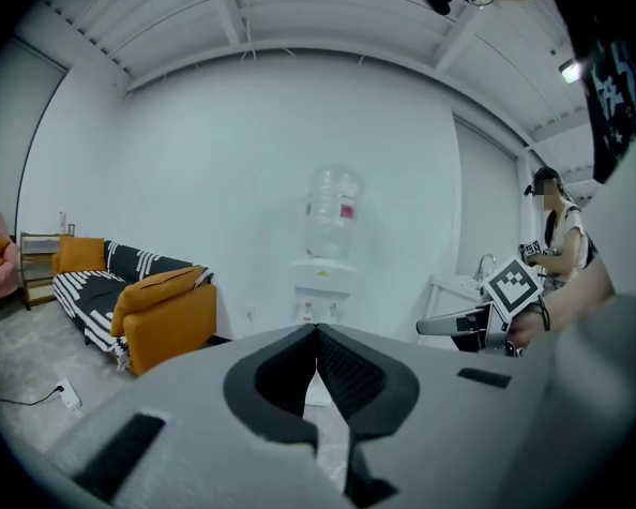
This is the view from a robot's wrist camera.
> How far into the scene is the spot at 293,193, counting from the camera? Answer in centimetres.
101.0 centimetres.
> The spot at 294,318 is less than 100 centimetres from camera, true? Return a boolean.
True
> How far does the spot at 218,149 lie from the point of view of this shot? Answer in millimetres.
963 millimetres.
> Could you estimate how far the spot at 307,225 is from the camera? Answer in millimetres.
759 millimetres.
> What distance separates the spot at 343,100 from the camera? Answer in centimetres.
95.7 centimetres.
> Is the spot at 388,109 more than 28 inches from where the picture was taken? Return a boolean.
True
